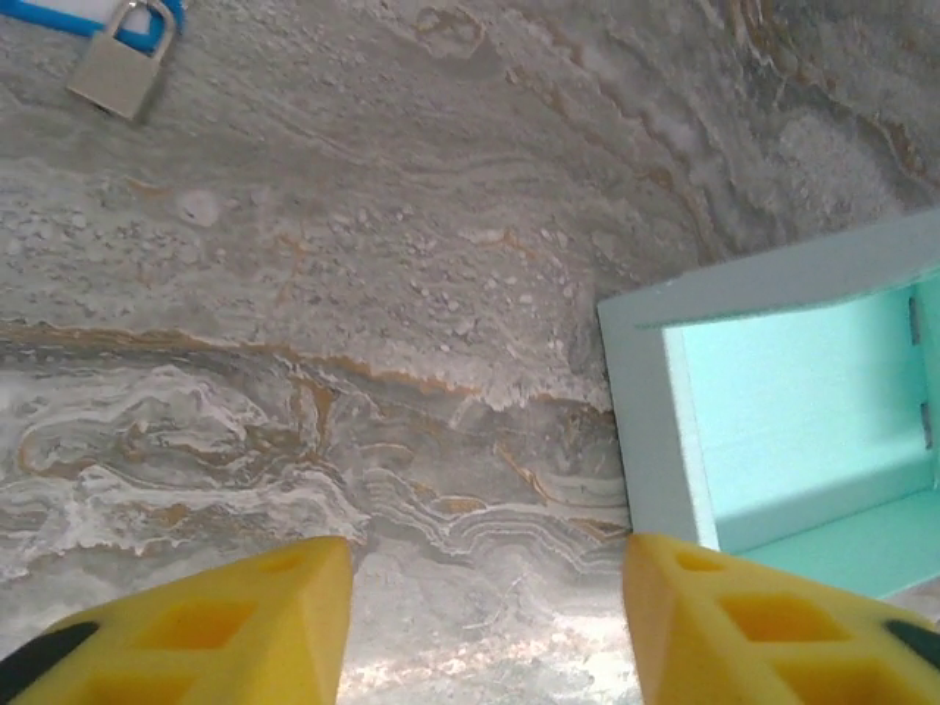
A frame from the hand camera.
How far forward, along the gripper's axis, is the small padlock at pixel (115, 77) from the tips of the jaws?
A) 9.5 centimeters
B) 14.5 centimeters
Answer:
A
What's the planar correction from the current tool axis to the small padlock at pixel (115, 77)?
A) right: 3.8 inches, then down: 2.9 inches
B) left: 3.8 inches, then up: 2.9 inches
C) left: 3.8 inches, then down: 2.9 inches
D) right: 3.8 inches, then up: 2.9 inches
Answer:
B
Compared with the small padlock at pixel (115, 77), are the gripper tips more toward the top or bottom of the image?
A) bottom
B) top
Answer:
A
